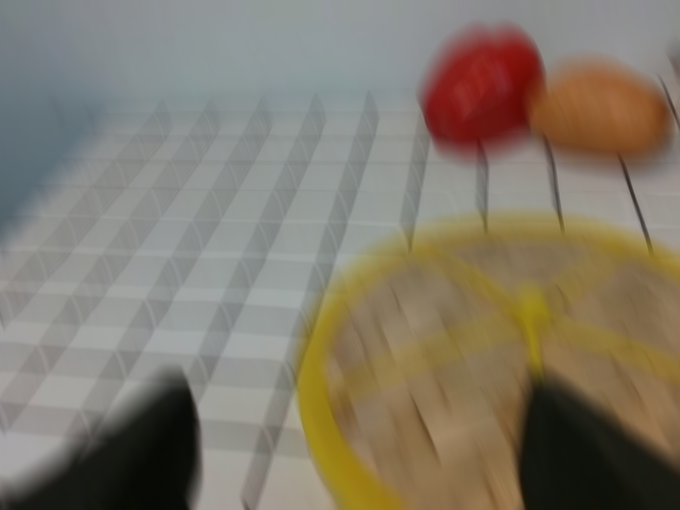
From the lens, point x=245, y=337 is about 331mm away.
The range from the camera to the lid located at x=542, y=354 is 273mm.
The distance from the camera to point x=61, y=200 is 448mm.
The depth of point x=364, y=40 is 488mm.
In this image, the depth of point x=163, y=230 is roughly 410mm.
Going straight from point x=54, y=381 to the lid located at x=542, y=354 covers 234mm.
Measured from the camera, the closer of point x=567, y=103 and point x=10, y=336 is point x=10, y=336.
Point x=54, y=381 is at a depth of 319mm.
